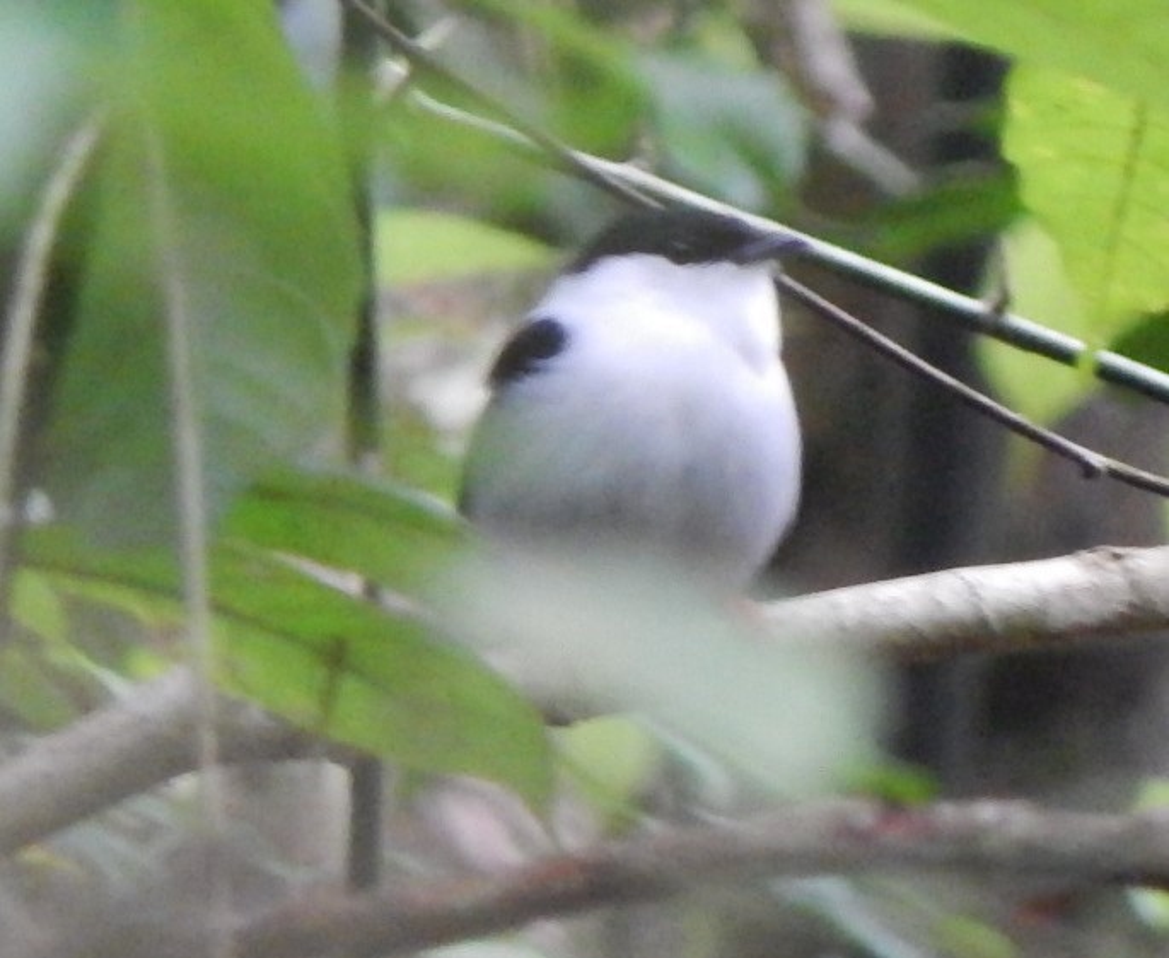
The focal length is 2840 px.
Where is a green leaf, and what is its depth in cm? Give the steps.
Location: (328, 661)
Endpoints: (31, 533), (548, 759)
Size in pixels = √((548 - 31)² + (759 - 533)²) = 564 px
True size ≈ 7.8 cm
Depth = focal length × true size / size in pixels = 2840 × 7.8 / 564 = 39.3 cm
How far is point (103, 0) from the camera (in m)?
0.317
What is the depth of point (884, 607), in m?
0.469
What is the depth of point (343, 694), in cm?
39.6
